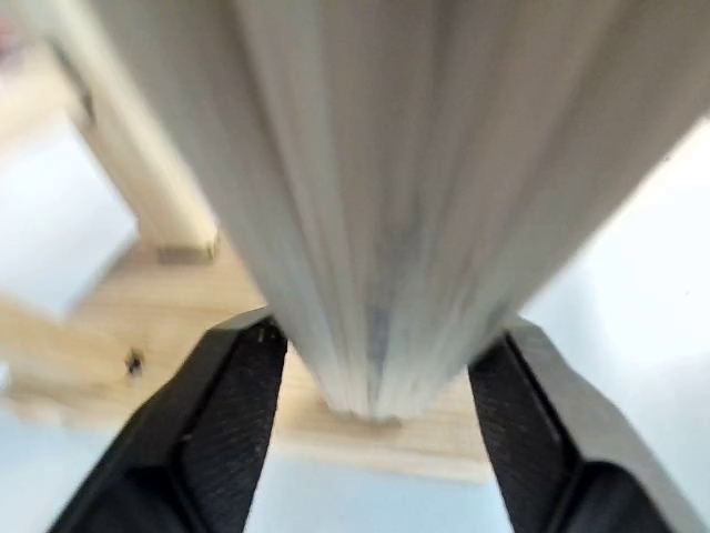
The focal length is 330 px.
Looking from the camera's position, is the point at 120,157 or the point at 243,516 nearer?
the point at 243,516

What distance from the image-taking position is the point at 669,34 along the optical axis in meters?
0.030

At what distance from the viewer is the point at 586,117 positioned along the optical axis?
0.035 meters

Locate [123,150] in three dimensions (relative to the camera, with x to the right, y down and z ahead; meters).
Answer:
(-0.138, -0.078, 0.192)

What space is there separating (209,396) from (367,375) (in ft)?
0.124

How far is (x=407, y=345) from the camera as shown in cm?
7.0

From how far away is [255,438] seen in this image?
0.073 metres

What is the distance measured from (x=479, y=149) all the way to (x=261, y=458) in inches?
2.97

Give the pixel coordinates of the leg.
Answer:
[378, 222]

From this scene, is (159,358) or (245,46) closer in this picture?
(245,46)

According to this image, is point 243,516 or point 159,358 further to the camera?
point 159,358

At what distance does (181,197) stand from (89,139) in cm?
5.3

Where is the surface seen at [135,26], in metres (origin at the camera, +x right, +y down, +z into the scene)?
(-0.022, -0.025, 0.032)

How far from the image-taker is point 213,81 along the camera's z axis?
0.119ft

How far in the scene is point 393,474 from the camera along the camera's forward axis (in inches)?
5.22

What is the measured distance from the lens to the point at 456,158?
0.039 metres

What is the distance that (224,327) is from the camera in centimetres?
7.3
